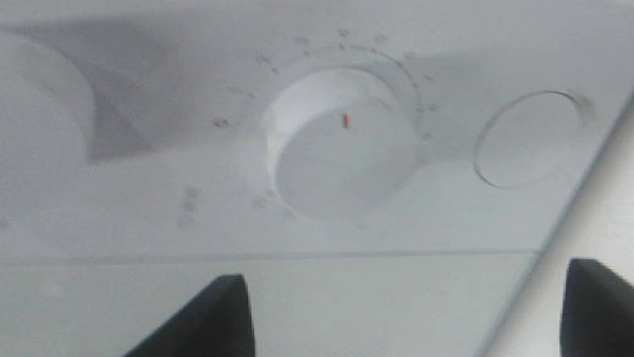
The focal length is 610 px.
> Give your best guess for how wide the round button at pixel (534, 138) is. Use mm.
Approx. 36 mm.
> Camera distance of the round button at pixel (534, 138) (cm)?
Approx. 18.5 cm.
